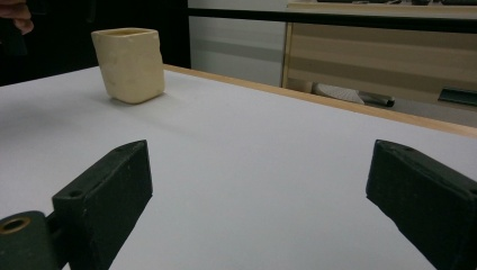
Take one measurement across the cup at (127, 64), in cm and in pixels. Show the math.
Physical span ≈ 9.8 cm
Opposite edges: (100, 69), (161, 60)
Span in pixels = √((161 - 100)² + (69 - 60)²) = 62 px
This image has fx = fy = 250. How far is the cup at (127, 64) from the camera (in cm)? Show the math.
Depth = focal length × physical span / span in pixels = 250 × 9.8 / 62 = 39.5 cm
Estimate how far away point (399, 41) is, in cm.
116.1
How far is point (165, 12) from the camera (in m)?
1.239
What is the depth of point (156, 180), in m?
0.244
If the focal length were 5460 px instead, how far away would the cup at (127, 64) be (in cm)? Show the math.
Depth = focal length × physical span / span in pixels = 5460 × 9.8 / 62 = 863.0 cm
